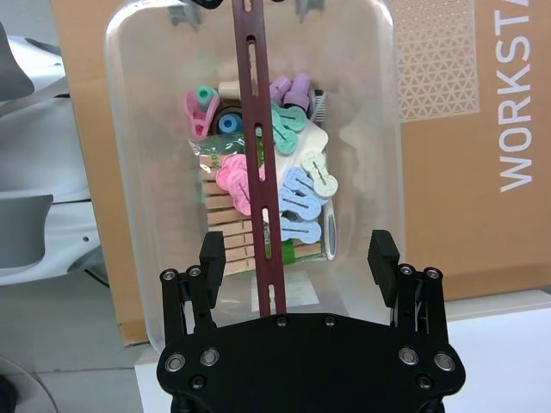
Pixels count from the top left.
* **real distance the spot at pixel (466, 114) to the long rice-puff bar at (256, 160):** Long rice-puff bar not visible
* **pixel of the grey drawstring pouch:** Grey drawstring pouch not found
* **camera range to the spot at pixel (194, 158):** 372 millimeters
